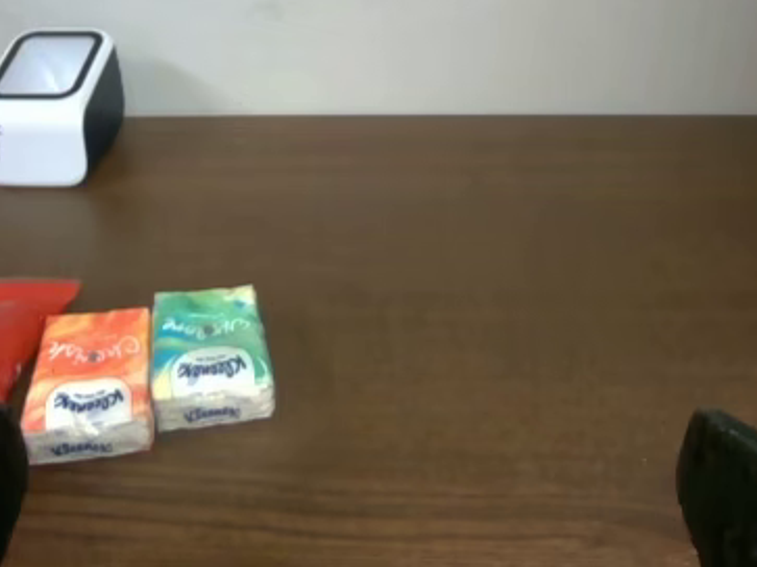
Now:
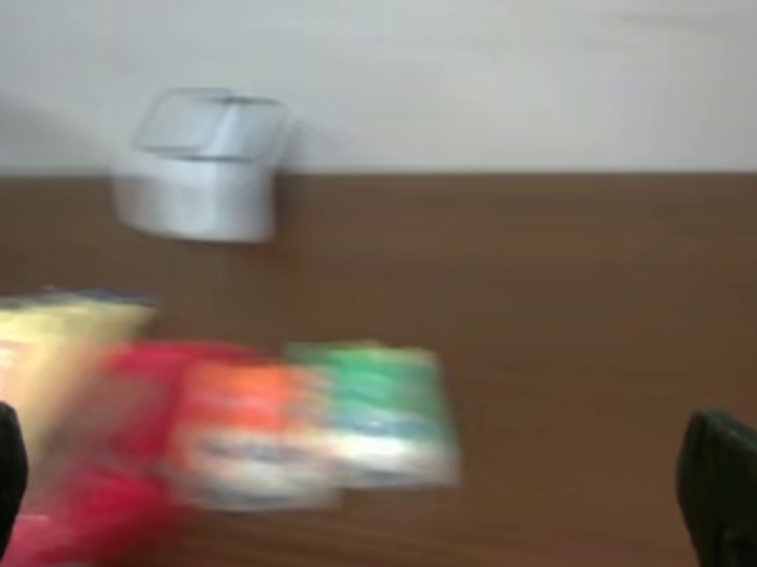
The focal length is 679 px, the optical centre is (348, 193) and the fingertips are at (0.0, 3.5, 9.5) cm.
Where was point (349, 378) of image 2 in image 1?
[176, 318]
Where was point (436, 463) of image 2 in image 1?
[260, 397]
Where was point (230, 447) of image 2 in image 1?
[54, 395]
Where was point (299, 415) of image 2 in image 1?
[124, 359]
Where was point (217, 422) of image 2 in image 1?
[46, 370]
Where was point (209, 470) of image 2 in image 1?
[37, 419]
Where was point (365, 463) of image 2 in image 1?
[188, 403]
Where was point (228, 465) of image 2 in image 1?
[52, 414]
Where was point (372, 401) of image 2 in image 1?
[197, 339]
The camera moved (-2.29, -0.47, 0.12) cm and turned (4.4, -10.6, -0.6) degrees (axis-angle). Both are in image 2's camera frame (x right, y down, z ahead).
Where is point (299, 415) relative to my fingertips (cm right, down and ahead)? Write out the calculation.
Same point in image 1: (124, 359)
Lens distortion: small
With the camera's turn undone = (124, 359) rotated by (-4.4, 10.6, 0.6) degrees = (252, 405)
Parallax in x = 252 - 299 = -47 px
Pixels from centre = 252 - 348 = -96 px
Depth = (focal length * move right - pixels from centre * move ahead) / parallax = (679 * (-2.29) - (-96) * 0.12) / (-47) = (-1554.91 - (-11.52)) / (-47) = -1543.39 / (-47) = 32.8 cm
Right of the camera = (x - centre x) * depth / focal length = (299 - 348) * 32.8 / 679 = -2.4 cm
Down from the camera = (y - centre y) * depth / focal length = (415 - 193) * 32.8 / 679 = 10.7 cm
From the fingertips = (right, down, depth) - fingertips = (-2.4, 10.7, 32.8) - (0.0, 3.5, 9.5) = (-2.4, 7.2, 23.3) cm
Between the fingers? no
